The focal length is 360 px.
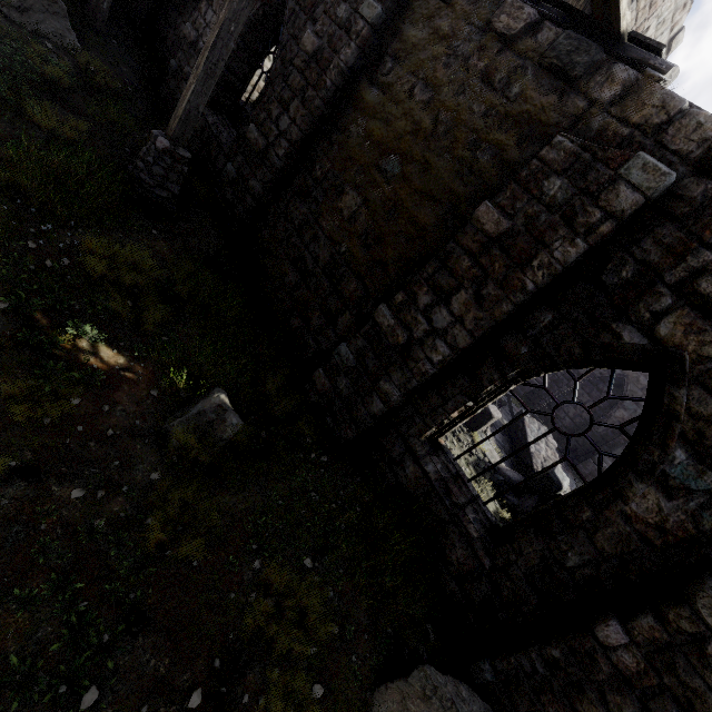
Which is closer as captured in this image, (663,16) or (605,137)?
(605,137)

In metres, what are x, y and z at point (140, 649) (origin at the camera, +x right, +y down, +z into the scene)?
(-1.88, 2.56, 3.11)

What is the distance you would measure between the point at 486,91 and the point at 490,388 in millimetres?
4266

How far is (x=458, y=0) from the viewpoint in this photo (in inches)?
213

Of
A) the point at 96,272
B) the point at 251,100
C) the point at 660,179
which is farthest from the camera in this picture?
the point at 251,100

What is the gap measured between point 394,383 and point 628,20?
16.9 ft

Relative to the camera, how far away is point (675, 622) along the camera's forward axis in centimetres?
345

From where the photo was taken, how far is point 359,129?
6.42 meters

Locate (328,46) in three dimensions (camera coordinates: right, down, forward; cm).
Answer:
(-50, -565, 649)

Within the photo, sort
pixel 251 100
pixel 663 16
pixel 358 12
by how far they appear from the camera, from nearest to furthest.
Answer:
pixel 358 12, pixel 663 16, pixel 251 100

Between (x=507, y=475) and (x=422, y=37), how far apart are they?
9.49 m

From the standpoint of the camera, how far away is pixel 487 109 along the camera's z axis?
5086 mm

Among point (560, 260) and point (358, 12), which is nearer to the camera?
point (560, 260)

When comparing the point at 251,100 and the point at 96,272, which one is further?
the point at 251,100

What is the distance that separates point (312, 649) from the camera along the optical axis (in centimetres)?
363

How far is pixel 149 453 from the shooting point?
436cm

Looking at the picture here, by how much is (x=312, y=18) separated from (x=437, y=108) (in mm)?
4017

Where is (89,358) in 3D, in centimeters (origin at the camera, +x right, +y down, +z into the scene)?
(-334, 3, 447)

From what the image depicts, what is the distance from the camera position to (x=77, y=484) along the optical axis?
370 cm

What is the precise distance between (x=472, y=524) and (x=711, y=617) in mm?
2380

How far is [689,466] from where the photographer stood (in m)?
3.69

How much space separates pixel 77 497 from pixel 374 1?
831 cm

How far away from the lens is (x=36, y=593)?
9.92 feet
